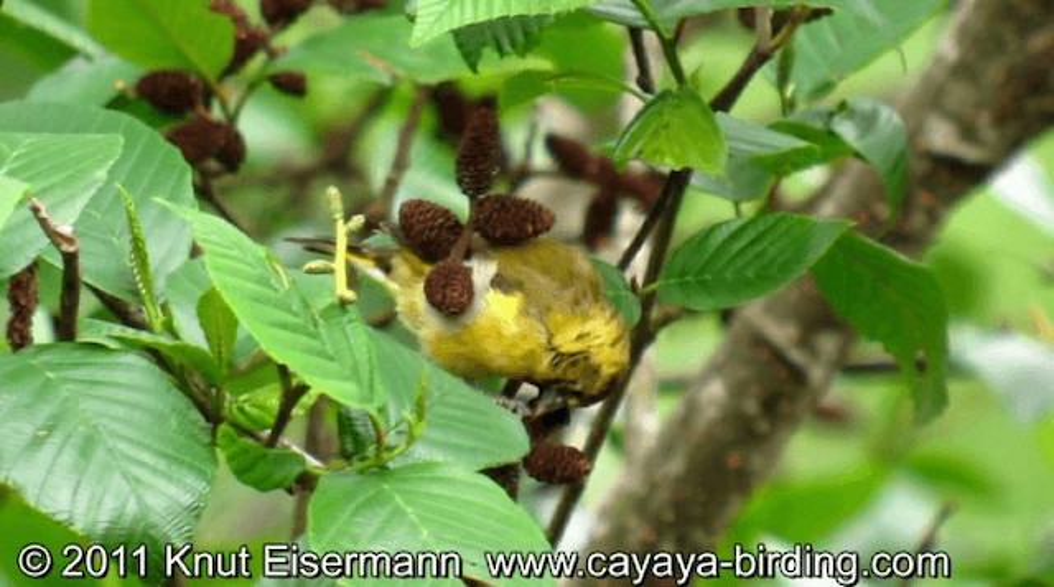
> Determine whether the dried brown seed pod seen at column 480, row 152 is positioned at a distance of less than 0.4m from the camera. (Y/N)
N
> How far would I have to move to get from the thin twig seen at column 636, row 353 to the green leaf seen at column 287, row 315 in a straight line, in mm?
about 233mm
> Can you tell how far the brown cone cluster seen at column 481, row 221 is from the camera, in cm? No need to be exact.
about 84cm
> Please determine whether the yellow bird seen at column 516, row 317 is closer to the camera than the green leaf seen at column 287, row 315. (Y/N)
N
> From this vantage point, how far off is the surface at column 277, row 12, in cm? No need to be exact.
about 100cm
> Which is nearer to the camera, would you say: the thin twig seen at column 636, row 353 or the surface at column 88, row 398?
the surface at column 88, row 398
